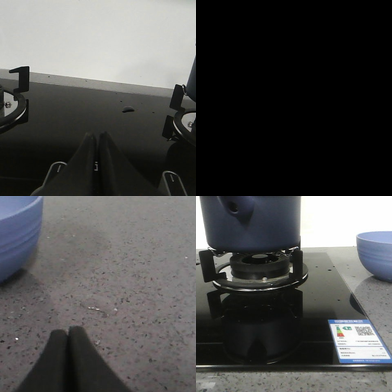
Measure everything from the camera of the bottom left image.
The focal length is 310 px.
How far is point <127, 309> from where the picture was taken, in inches? About 9.4 in from the camera.
If I'm looking through this camera, how far away is point <149, 322>, in inches? Looks like 9.0 in.
Along the viewing direction, how far away is point <94, 305>, in inches? It's roughly 9.6 in from the lens.
In terms of distance to the camera, which is greater: point <116, 299> or point <85, 381>? Point <116, 299>, it's more distant.
What's the distance from my viewpoint to point <12, 206>, in inches? 12.1 in, roughly.
From the viewpoint of this shot, is point <7, 328> under 13 in away? Answer yes or no. Yes.
